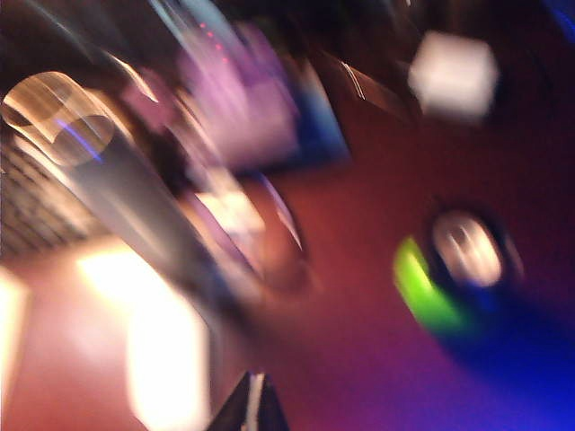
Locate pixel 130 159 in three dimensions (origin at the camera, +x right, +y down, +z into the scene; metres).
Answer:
(-0.135, -0.047, 0.336)

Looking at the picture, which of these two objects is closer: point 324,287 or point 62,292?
point 324,287

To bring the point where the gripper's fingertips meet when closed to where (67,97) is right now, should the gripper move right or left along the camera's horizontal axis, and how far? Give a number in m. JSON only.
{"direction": "left", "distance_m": 0.159}

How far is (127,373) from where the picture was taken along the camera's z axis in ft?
1.302

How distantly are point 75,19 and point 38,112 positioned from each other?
1.333 feet

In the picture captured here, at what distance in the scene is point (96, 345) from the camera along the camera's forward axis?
1.365 feet

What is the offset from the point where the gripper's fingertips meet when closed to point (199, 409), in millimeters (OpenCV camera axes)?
(-76, 134, 272)

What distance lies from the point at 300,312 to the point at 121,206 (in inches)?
7.52

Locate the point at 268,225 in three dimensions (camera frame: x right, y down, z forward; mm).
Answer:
(-30, 10, 456)

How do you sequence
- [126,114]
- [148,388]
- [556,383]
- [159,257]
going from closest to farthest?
[556,383] → [148,388] → [159,257] → [126,114]

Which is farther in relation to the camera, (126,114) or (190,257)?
(126,114)

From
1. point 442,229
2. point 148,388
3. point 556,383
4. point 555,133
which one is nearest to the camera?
point 442,229

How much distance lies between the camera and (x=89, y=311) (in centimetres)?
43.7

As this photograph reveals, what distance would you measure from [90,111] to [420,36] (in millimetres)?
457

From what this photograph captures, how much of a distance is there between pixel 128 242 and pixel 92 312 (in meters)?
0.098

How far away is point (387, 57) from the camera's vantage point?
56.3 cm

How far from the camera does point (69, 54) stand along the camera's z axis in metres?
0.635

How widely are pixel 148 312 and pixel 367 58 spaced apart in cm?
43.0

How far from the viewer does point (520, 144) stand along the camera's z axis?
459 millimetres

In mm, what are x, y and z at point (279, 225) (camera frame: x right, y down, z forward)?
(-17, 10, 454)

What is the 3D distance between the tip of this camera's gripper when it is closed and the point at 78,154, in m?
0.261

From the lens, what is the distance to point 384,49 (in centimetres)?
57.1

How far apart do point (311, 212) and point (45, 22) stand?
0.514m

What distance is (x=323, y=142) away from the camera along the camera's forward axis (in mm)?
497

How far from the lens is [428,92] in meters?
0.497

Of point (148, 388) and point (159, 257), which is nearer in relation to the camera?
point (148, 388)

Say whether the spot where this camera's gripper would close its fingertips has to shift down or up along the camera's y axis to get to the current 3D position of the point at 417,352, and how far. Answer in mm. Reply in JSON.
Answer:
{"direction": "down", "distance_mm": 83}
